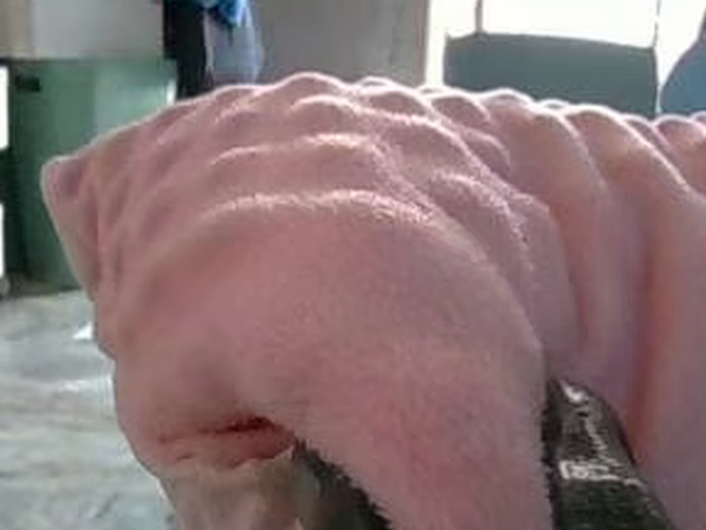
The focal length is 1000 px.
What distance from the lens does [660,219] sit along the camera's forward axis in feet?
0.429

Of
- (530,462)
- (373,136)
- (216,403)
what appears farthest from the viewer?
(373,136)

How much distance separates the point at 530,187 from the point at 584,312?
0.087 feet

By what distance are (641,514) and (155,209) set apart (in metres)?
0.087

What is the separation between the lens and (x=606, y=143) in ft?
0.492

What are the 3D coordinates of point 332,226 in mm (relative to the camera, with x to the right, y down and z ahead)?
(-2, -3, 86)

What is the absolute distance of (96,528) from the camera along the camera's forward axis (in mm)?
1302

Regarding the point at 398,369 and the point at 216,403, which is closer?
the point at 398,369

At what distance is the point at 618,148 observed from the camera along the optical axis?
148mm

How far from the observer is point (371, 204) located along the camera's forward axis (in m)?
0.088

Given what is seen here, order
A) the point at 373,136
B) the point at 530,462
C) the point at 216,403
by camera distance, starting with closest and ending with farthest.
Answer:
the point at 530,462
the point at 216,403
the point at 373,136

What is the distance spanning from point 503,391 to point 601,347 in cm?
4.5

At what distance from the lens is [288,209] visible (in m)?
0.092

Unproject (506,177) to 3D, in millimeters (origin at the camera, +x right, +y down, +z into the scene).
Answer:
(21, -12, 139)

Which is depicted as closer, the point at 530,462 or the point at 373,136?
the point at 530,462

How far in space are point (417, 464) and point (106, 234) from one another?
0.351 ft

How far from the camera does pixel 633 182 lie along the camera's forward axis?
13.9 centimetres

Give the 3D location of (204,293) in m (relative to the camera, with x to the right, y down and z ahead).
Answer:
(-0.014, 0.003, 0.097)

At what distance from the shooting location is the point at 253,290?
8.8 centimetres

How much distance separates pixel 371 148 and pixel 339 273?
3.6 centimetres

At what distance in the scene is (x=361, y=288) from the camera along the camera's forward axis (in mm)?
79

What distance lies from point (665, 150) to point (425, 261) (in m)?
0.098
